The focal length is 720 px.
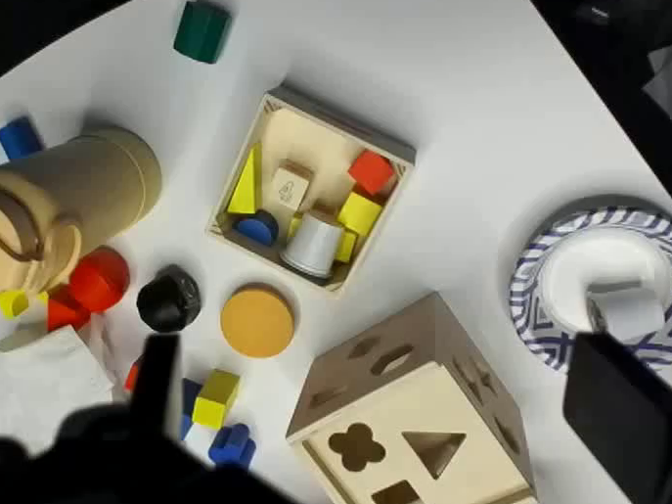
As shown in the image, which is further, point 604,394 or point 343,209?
point 343,209

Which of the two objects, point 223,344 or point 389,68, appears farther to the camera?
point 223,344

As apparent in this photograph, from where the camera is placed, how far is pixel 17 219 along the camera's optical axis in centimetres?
46.0

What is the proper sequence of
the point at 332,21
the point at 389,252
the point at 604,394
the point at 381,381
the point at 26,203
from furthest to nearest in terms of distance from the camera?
the point at 389,252
the point at 332,21
the point at 381,381
the point at 26,203
the point at 604,394

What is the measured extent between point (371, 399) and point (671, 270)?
27.5 cm

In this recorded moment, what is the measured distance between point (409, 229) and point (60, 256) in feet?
1.016

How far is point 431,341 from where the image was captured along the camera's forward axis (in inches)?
22.75

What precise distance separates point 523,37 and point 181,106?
294mm

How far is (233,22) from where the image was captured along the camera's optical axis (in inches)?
24.54

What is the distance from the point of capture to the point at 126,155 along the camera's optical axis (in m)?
0.623

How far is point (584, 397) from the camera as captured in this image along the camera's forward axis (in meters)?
0.161

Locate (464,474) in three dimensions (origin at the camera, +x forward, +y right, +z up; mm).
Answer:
(580, 100, -176)

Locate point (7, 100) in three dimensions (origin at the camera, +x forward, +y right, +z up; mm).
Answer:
(665, -317, 148)

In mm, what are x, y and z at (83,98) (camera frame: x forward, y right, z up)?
(656, -237, 145)

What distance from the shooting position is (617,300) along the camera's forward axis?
0.622 meters

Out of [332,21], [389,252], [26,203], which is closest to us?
[26,203]

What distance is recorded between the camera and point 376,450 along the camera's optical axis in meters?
0.588

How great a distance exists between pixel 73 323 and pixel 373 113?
36.0 cm

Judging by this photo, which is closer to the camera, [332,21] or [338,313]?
[332,21]

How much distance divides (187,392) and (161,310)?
103 millimetres

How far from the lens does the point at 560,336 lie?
663mm

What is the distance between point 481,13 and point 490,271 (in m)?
0.218

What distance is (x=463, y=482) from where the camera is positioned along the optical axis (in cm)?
58.2
